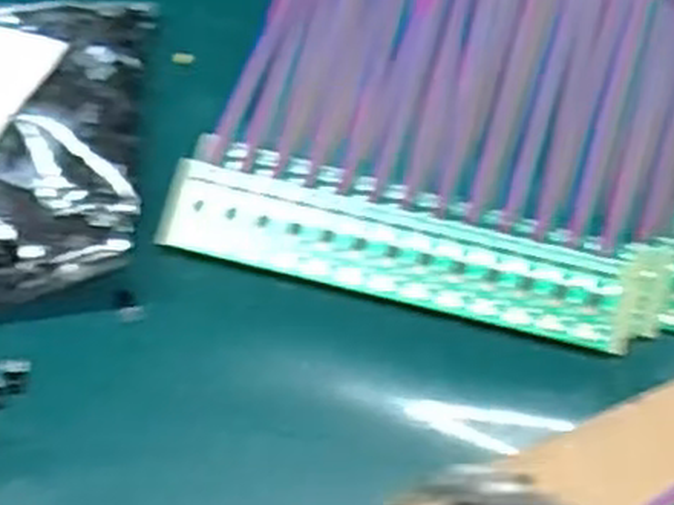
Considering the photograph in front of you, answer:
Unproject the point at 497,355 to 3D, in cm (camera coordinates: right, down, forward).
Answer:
(5.5, 3.5, 34.9)

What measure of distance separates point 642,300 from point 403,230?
87 millimetres

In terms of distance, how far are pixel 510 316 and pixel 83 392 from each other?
147mm

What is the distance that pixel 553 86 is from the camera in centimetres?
36.6

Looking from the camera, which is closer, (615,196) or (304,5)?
(615,196)

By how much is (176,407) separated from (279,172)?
0.301ft

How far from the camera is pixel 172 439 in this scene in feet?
1.123

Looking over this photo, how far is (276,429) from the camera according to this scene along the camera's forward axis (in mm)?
342

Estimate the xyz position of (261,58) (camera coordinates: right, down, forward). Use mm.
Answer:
(-28, -72, 390)

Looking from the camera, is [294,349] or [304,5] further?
[304,5]

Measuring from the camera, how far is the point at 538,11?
0.373 m

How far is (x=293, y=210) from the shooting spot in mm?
370

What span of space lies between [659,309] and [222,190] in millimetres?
161

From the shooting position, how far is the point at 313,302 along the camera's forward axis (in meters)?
0.361

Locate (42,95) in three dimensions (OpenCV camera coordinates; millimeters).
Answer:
(-105, -56, 377)

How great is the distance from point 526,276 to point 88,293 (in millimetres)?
153

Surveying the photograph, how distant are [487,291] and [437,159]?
5.1 cm

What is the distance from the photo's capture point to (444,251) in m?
0.361

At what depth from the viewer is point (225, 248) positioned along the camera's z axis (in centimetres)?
36.8

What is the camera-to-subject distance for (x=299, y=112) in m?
0.381
